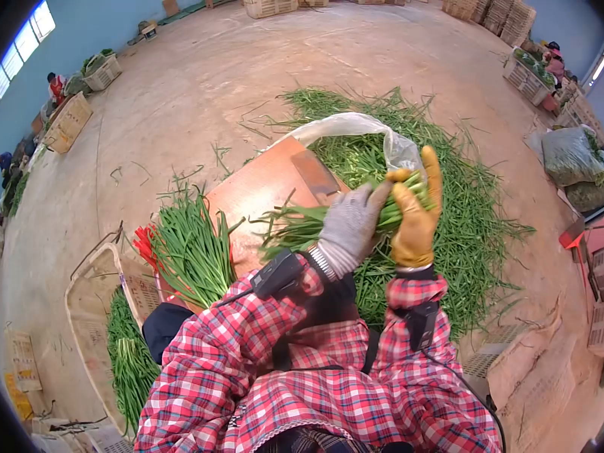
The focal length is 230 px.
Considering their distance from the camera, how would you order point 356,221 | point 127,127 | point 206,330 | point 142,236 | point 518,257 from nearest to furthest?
point 206,330 < point 356,221 < point 142,236 < point 518,257 < point 127,127

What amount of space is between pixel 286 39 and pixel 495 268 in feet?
7.391

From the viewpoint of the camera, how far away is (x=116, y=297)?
0.694 meters

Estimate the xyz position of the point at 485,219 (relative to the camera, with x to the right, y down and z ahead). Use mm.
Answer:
(922, -41, 904)

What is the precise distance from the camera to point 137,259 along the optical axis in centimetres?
92.2

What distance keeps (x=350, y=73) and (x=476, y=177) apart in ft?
3.441

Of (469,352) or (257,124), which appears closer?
(469,352)

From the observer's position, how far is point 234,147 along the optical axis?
3.665ft

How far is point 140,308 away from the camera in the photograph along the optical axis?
22.67 inches

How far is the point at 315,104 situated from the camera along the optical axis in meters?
1.172

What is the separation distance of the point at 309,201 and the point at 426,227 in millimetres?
438

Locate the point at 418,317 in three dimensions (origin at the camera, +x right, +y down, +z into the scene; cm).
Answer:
(15.0, 11.9, 25.7)

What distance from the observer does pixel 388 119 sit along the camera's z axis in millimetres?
1132

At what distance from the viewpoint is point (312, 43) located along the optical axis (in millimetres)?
1468

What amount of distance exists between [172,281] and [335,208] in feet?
1.822

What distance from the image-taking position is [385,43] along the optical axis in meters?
1.533

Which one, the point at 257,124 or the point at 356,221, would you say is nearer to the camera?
the point at 356,221

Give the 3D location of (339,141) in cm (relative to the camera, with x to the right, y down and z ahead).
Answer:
(15.0, -34.5, 89.5)

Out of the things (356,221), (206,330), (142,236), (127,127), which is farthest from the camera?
(127,127)

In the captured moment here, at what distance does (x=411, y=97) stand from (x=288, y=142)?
1.048 meters

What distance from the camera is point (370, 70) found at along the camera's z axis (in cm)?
131.2

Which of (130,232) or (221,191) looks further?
(130,232)

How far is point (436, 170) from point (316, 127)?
60.1 centimetres
